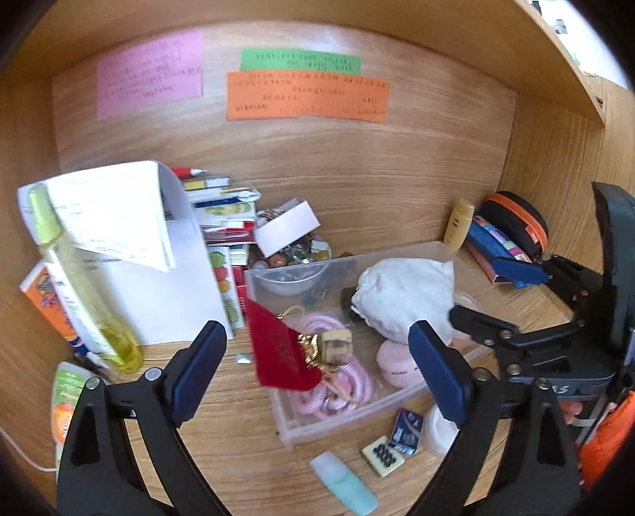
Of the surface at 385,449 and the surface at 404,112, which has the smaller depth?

The surface at 385,449 is closest.

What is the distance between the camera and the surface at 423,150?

33.1 centimeters, roughly.

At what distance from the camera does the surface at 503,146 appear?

That's 35.8 centimeters.

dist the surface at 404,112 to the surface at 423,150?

Close to 7.1 centimeters.

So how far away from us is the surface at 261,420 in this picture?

About 18.4 centimeters from the camera.

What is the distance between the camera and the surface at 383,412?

19.3 centimeters.

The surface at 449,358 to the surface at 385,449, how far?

Looks like 14.3 centimeters.

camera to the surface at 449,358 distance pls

Depth: 7.7 centimeters.

